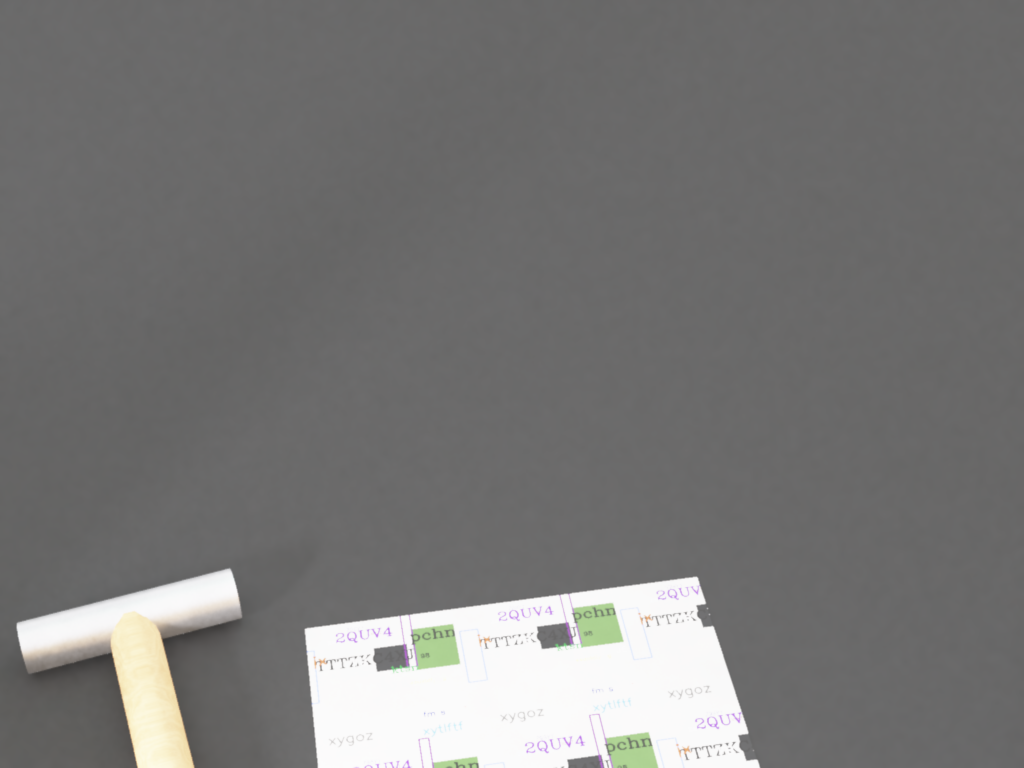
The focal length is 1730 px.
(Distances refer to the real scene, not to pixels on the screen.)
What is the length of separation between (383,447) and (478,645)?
0.525 feet

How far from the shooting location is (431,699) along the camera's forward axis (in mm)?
866

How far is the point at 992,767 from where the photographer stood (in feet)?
2.729

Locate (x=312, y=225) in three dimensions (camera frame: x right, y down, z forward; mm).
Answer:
(-135, -107, 1168)

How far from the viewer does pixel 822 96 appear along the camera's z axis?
128.2cm

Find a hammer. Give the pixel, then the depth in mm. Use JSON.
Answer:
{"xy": [137, 652], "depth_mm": 858}

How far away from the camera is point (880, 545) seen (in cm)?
94.2

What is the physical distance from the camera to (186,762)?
81.4cm

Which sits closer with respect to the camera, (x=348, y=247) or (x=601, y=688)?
(x=601, y=688)

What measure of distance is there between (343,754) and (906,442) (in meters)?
0.380

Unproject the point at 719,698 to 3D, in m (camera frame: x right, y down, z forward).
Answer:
(0.104, 0.158, 0.864)

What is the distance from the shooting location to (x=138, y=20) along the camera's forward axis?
1378 mm

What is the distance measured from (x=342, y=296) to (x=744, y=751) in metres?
0.421

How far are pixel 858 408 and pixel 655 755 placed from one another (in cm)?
28.4

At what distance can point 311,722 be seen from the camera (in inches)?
33.72

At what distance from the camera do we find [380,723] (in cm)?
85.5

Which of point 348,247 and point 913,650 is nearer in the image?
point 913,650

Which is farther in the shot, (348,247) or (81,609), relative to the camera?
(348,247)
